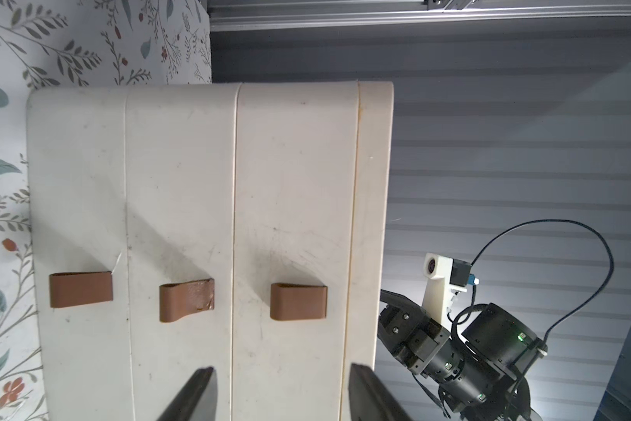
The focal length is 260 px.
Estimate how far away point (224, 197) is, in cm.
16.8
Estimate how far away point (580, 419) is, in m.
0.608
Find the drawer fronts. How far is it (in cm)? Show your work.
Position in the image: (190, 201)
Edges: (128, 270), (232, 272)
Size in pixels = √((232 − 128)² + (272 − 270)²) = 104 px
Real size ≈ 7.5 cm
Distance from the camera = focal length × real size ÷ size in pixels = 260 × 7.5 ÷ 104 = 18.8 cm
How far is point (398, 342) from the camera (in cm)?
32.9
